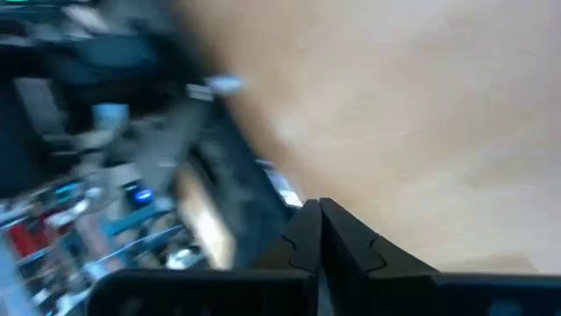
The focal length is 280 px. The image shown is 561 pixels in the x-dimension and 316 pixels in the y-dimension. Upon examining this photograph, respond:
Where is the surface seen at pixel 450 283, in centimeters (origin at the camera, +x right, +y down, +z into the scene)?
(2.0, 1.4, 3.3)

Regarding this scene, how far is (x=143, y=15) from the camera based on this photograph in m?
0.202

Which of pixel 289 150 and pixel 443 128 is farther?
pixel 289 150

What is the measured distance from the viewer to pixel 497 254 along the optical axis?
0.119 metres

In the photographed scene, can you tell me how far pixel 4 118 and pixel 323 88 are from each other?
5.89 inches

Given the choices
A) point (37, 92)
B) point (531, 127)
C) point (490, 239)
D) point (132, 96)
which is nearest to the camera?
point (531, 127)

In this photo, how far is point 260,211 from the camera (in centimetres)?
18.8

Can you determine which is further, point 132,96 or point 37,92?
point 132,96

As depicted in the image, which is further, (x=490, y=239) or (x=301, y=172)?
(x=301, y=172)

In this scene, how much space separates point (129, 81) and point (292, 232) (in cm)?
16.4

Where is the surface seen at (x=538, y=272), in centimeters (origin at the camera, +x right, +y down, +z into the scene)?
(10.0, 4.4, 11.0)

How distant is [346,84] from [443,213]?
0.075m

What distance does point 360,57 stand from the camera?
129 millimetres

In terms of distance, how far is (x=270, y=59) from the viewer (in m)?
0.167

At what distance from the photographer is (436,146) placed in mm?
120

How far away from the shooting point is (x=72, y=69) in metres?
0.163

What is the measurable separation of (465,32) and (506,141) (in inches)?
1.67

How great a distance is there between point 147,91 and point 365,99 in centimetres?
14.8

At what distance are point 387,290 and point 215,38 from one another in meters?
0.193

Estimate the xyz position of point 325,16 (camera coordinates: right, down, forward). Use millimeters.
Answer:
(20, -69, 134)

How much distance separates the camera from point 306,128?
0.548 ft

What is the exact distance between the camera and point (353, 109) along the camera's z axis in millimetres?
141

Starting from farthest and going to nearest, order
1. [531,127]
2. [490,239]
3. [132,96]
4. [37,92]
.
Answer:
[132,96] > [37,92] > [490,239] > [531,127]
